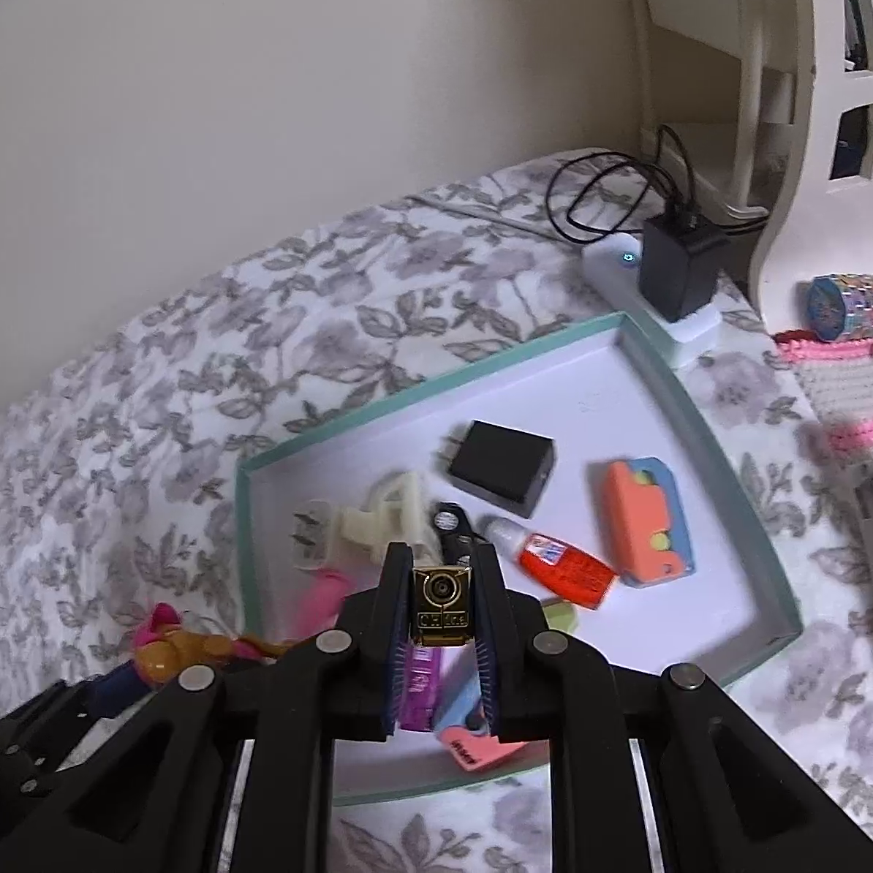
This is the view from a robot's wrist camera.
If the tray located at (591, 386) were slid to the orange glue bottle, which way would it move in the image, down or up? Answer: down
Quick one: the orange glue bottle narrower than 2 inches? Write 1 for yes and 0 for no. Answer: 1
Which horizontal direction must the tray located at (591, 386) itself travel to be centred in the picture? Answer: left
